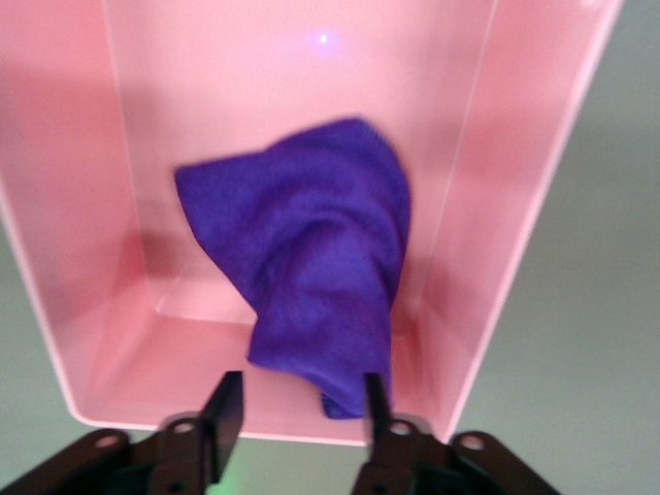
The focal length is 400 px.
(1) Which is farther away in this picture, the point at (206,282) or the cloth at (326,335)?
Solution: The point at (206,282)
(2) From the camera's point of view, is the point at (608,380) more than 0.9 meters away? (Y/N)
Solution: N
